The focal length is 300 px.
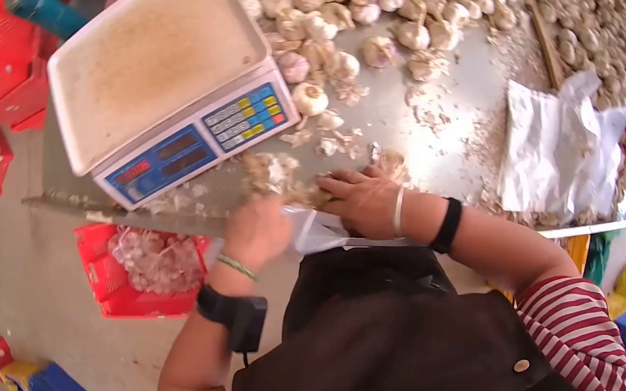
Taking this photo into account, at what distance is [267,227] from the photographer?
35.3 centimetres

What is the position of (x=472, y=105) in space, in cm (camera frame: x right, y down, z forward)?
(30.0, -15.7, 46.8)

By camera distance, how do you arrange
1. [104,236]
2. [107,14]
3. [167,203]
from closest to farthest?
[107,14]
[167,203]
[104,236]

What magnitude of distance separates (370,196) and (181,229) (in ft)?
1.025

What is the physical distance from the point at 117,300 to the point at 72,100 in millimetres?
1055

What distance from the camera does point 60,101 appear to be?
0.309 meters

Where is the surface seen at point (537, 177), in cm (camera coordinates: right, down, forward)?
(46.1, -2.4, 47.2)

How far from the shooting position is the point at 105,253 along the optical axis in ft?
3.448

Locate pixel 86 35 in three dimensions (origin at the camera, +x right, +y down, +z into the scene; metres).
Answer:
(-0.346, -0.244, 0.302)

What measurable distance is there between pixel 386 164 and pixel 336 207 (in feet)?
0.356

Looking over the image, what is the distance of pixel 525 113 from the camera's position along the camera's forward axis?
17.87 inches

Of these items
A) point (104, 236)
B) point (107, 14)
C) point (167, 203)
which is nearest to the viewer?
point (107, 14)

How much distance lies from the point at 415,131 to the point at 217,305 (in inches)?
15.69

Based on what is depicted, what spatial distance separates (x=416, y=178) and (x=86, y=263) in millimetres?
1257

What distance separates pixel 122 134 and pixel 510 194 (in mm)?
670

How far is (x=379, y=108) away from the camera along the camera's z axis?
462 millimetres

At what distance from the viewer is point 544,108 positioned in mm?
444

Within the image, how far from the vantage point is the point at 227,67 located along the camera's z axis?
0.335 m

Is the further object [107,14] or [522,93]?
[522,93]

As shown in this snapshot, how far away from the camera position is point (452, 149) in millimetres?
484

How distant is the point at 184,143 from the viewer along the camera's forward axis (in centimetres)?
39.0

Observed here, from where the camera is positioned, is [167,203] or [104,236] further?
[104,236]

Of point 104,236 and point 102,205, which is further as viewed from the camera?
point 104,236
